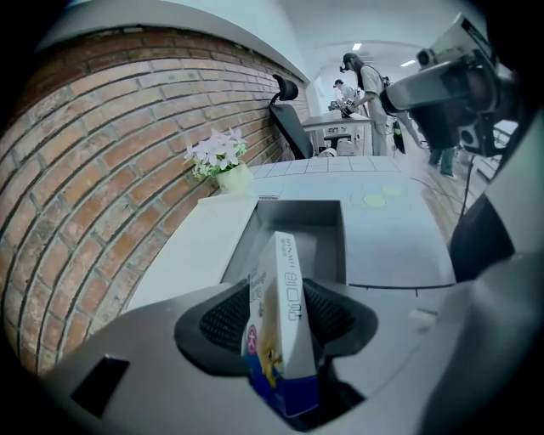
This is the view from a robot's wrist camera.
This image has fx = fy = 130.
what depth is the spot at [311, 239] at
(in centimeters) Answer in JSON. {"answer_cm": 20.0}
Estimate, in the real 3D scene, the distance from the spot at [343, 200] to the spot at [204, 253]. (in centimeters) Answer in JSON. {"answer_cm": 26.7}
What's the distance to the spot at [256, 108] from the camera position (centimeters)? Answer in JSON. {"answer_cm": 62.7}
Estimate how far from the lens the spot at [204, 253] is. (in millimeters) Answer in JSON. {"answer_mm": 152}
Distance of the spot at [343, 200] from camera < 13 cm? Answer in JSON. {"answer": false}
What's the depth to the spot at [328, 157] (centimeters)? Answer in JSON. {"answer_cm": 41.5}
